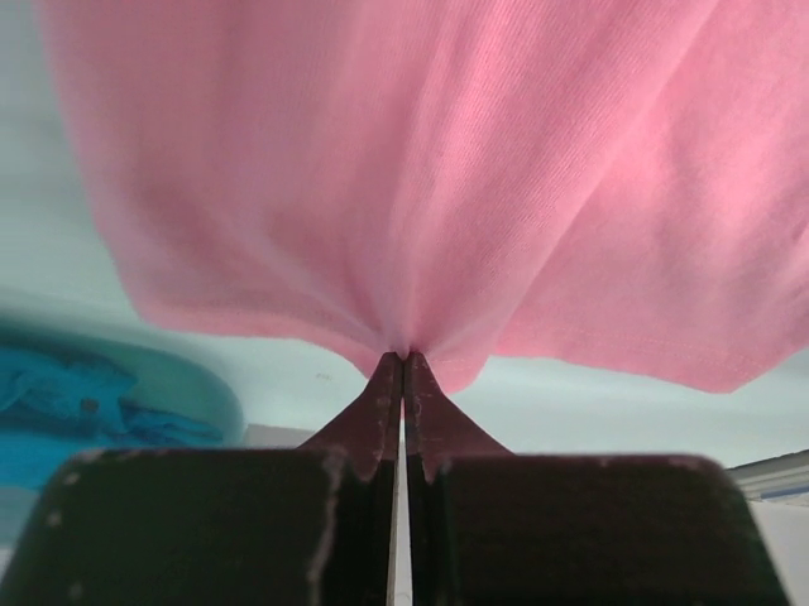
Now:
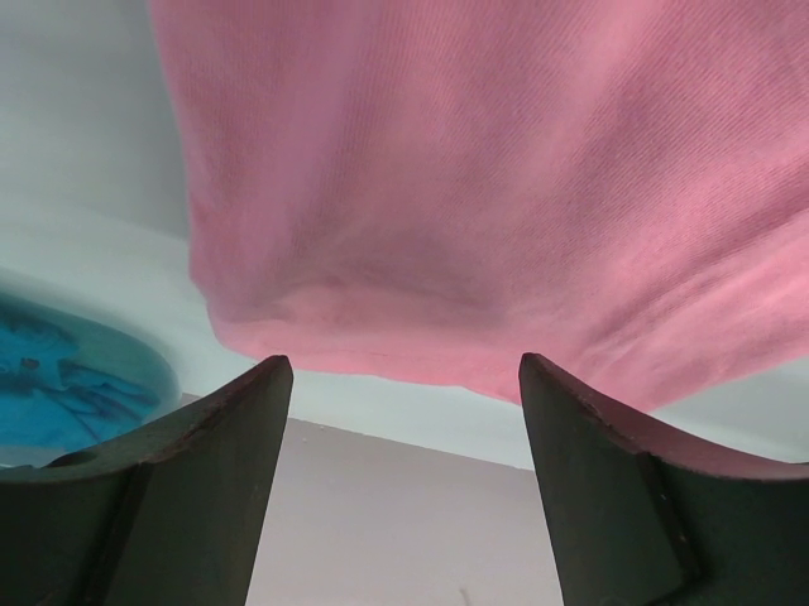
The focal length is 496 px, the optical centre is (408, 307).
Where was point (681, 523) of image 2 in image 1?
on the gripper
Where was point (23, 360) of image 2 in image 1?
[82, 401]
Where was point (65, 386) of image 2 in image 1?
[127, 429]
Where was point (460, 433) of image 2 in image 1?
[552, 431]
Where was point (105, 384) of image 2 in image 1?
[168, 423]
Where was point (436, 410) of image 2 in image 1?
[525, 405]
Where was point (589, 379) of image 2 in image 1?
[726, 321]
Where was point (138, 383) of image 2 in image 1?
[201, 417]
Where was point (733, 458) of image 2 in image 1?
on the gripper
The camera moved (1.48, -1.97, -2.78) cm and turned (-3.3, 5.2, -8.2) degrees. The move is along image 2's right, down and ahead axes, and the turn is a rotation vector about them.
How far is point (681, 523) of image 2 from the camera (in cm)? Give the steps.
Same point in image 1: it moves with the camera, so can't triangulate
Estimated depth ≈ 6.2 cm
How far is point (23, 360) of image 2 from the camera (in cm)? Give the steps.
Same point in image 1: (82, 401)
Lens distortion: small
Without the rotation = (82, 401) rotated by (3.3, -5.2, 8.2) degrees = (7, 324)
Shift in y = 324 - 360 = -36 px
Pixels from centre = 324 - 307 = 17 px
Depth = (focal length * move down - pixels from centre * move ahead) / shift = (496 * (-1.97) - 17 * (-2.78)) / (-36) = (-977.12 - (-47.26)) / (-36) = -929.86 / (-36) = 25.8 cm
